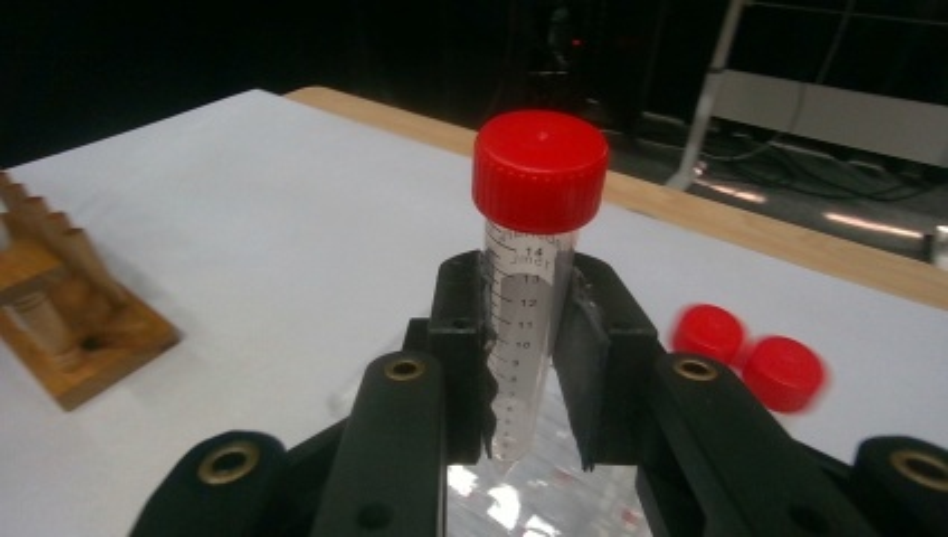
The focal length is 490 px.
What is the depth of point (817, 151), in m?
1.83
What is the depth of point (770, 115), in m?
1.49
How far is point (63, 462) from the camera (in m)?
0.25
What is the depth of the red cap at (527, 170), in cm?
6.8
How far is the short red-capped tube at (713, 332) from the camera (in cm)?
14.1
